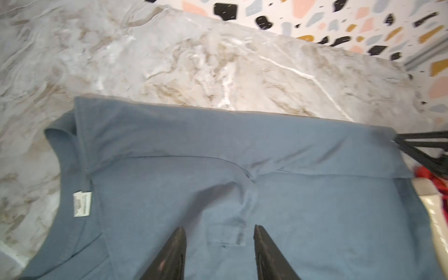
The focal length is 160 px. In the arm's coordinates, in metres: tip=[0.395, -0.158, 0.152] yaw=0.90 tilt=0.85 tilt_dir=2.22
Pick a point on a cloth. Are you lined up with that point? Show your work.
Cloth: pixel (215, 172)
Going straight down, the gripper lands at: (193, 220)
Error right in the image: about 0.031 m
Error up in the image: about 0.064 m
Image right, in the arm's axes = (cos(yaw), sin(yaw)) = (cos(0.90), sin(0.90)) = (0.622, 0.783)
Image up, in the arm's axes = (-sin(yaw), cos(yaw)) = (-0.783, 0.622)
Move = error right * image right + error up * image up = 0.031 * (0.622, 0.783) + 0.064 * (-0.783, 0.622) = (-0.031, 0.064) m
New position = tip + move = (0.395, -0.158) + (-0.031, 0.064) = (0.364, -0.094) m
Distance to move = sqrt((-0.031)^2 + 0.064^2) = 0.071 m
Lined up (within 0.02 m)? 0.071 >= 0.02, so no
